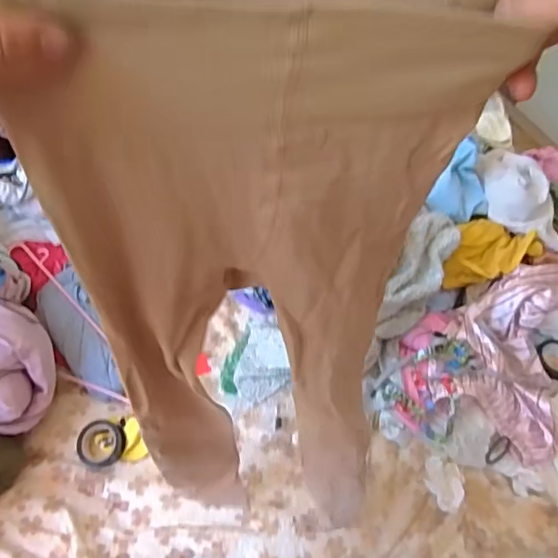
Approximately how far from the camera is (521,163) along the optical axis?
1017 millimetres

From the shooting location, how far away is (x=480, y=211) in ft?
3.31

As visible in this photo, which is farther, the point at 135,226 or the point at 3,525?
the point at 3,525

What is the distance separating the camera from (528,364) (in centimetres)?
94.9

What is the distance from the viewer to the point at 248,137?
25.3cm

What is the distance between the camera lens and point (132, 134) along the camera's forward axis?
0.24 meters

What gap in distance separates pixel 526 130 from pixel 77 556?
1938mm

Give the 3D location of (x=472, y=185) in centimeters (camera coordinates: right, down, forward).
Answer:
(36.1, -17.7, 99.1)

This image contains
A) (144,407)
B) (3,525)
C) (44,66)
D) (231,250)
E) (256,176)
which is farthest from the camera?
(3,525)

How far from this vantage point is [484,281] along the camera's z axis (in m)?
0.96

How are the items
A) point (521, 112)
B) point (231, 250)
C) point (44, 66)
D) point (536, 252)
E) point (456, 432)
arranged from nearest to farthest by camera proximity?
point (44, 66), point (231, 250), point (456, 432), point (536, 252), point (521, 112)

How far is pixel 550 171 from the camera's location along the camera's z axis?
1.11 metres

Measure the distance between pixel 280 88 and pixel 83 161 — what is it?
100 mm

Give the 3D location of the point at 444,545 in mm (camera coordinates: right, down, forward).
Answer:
(236, 380, 793)

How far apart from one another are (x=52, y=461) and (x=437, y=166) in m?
0.76

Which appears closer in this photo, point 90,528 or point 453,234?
point 90,528

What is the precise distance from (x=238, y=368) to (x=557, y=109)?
5.202 feet

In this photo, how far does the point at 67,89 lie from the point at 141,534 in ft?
2.38

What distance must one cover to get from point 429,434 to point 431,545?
160 mm

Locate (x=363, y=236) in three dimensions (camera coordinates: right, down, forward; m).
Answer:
(0.053, -0.027, 0.334)

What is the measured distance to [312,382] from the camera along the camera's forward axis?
1.441 feet

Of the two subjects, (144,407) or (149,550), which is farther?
(149,550)

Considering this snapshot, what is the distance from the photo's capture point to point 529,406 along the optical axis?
86.9 centimetres
